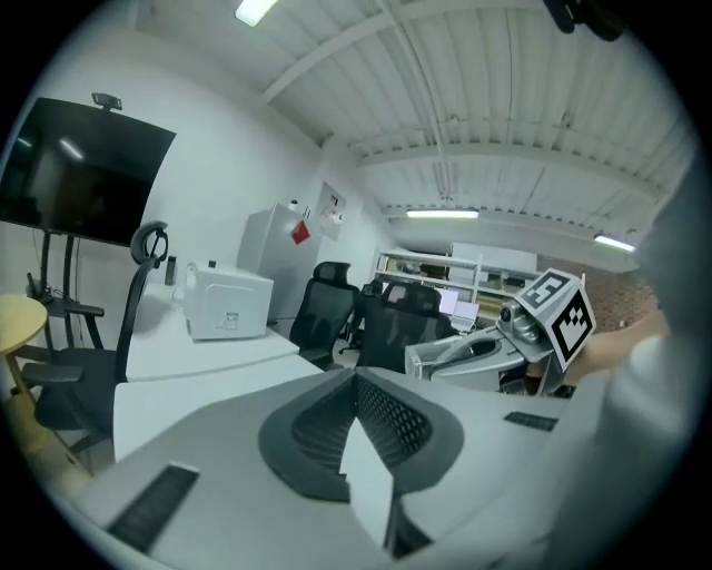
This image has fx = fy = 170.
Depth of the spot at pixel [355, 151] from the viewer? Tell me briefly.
The distance between the lens and the spot at pixel [355, 151] is 302.3 cm.
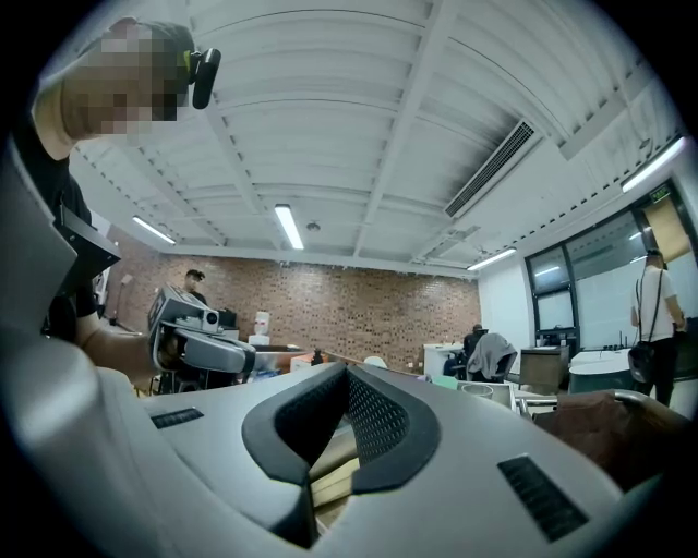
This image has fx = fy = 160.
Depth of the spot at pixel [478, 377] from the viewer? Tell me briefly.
The distance between the lens and the spot at pixel [478, 377] is 188.8 cm.
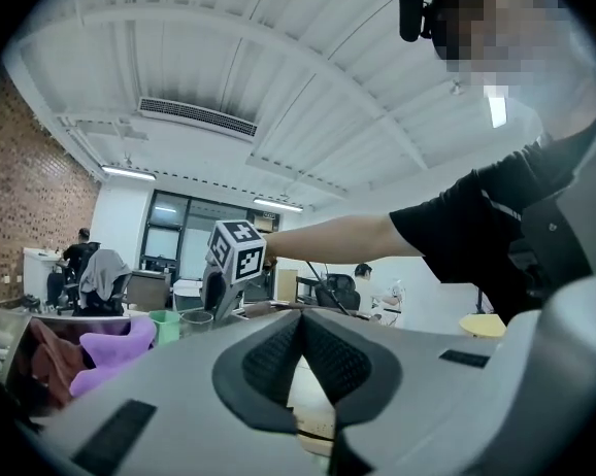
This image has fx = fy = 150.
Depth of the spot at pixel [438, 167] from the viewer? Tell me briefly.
The distance between the lens and the spot at pixel [438, 167] is 239.1 cm.
